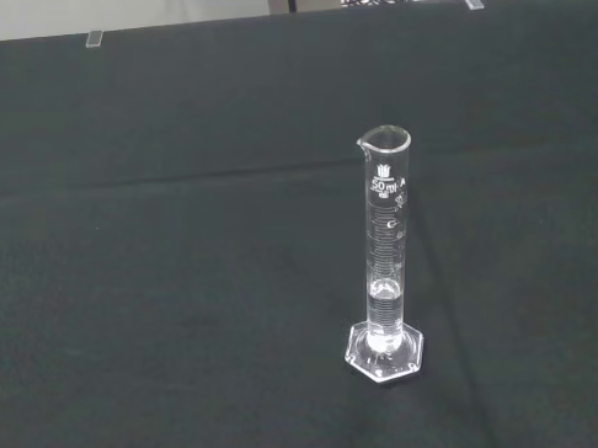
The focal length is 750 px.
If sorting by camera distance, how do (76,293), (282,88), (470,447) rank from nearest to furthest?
(470,447) → (76,293) → (282,88)

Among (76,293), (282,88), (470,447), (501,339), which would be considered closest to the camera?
(470,447)

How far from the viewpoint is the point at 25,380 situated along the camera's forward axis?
22.65 inches

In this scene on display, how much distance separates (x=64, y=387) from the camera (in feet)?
1.863

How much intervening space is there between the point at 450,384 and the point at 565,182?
0.866ft

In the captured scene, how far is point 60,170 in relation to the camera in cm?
77.3

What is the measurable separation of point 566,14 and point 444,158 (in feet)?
1.142

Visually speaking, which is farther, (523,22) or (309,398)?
(523,22)

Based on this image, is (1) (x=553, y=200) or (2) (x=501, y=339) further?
(1) (x=553, y=200)

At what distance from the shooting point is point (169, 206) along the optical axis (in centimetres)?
71.9

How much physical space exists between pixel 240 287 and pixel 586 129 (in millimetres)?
397

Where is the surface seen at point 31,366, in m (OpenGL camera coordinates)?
(-0.206, -0.110, -0.585)

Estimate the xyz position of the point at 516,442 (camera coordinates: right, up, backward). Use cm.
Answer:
(14.6, -14.7, -50.7)

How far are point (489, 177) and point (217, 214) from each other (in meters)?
0.262

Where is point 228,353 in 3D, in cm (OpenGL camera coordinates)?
(-5.4, -10.0, -58.0)

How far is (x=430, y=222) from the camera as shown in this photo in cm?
67.7

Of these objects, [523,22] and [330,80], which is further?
[523,22]

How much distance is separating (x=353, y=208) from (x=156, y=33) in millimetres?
437

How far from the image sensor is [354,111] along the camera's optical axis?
0.819 m

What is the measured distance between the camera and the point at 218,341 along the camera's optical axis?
0.590m

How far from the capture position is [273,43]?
3.106 feet

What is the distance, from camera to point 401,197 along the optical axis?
1.515ft

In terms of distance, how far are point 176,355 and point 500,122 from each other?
42.1 cm
